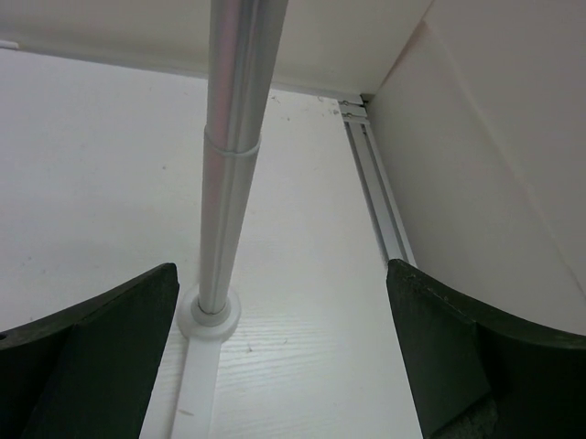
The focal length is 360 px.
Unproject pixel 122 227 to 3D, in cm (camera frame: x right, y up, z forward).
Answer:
(-18.0, -0.5, 37.6)

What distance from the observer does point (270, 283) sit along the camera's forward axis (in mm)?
394

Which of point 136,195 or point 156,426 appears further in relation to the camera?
point 136,195

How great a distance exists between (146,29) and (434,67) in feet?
1.329

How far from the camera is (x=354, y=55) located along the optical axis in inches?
22.70

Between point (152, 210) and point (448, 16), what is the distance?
45.9 cm

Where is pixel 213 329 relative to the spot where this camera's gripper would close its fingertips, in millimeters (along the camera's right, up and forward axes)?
(-68, -77, 175)

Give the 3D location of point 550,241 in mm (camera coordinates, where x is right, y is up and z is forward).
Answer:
(249, -19, 349)

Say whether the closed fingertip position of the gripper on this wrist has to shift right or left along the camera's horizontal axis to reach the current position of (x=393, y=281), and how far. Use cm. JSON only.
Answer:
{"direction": "right", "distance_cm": 4.3}

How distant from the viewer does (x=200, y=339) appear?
322mm

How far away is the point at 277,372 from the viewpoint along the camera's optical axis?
13.71 inches

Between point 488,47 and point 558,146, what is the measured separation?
15.6 cm

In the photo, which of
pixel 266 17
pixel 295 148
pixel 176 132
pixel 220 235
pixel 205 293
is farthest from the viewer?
pixel 295 148

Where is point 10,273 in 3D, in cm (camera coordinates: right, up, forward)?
(-25.8, -4.6, 32.4)

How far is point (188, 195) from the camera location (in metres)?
0.419

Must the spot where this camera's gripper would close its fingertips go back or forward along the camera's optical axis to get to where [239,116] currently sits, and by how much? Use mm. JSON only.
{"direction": "back", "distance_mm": 20}

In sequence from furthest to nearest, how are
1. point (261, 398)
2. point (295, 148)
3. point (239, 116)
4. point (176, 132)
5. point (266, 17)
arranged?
point (295, 148), point (176, 132), point (261, 398), point (239, 116), point (266, 17)

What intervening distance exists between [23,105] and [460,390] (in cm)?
51.5

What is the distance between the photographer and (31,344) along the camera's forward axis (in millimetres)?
69

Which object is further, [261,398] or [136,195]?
[136,195]

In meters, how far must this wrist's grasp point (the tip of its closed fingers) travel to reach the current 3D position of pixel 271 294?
0.247

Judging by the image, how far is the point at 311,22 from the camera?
0.517 metres

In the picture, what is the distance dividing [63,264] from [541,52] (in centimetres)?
51.6

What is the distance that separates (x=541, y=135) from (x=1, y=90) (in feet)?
1.959

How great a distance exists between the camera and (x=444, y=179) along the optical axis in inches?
19.06

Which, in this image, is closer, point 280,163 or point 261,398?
point 261,398

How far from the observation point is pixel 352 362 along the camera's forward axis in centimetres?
37.6
